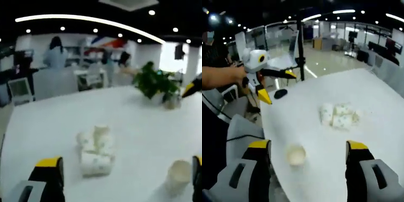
The scene depth at the smooth white table at pixel [129, 117] is 25.7 inches.
The spot at [136, 117] lies at roughly 25.4 inches from the camera.
Measured point to point, the spot at [136, 117] and the smooth white table at pixel [129, 117] are 1.7 inches apart.
Of the spot at [163, 46] and the spot at [166, 161], the more distant from the viewpoint is the spot at [163, 46].
Measured from the camera, the spot at [100, 34] sits behind the spot at [50, 73] by 159.4 inches.
From where the picture was taken, the spot at [95, 172] is about 11.2 inches away.
From the viewpoint of this photo, the spot at [132, 93] is 45.4 inches away.
